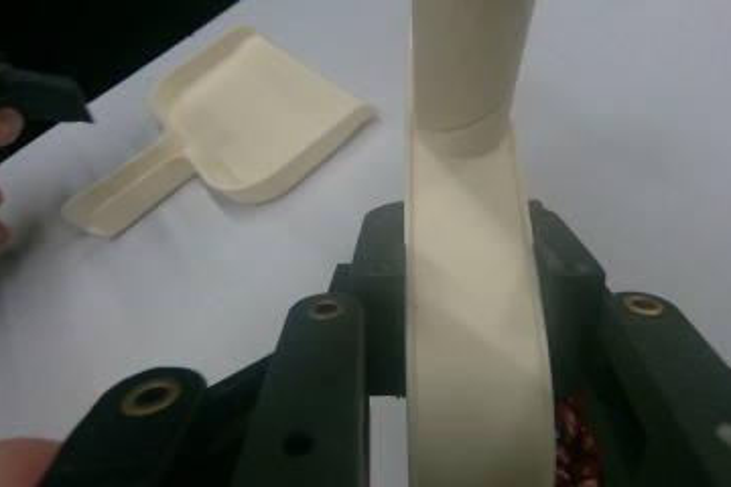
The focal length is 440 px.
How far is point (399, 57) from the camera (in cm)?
30.2
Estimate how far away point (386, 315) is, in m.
0.081
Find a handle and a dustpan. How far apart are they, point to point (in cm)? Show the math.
Handle: at (122, 197), depth ≈ 26.6 cm
Dustpan: at (256, 118), depth ≈ 30.4 cm
Offset in the image plane ≈ 8.9 cm
Depth offset = 30.4 - 26.6 = 3.8 cm
Distance = √(offset in the image plane² + depth offset²) = √(8.9² + 3.8²) = 9.7 cm
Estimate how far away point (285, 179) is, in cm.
25.2
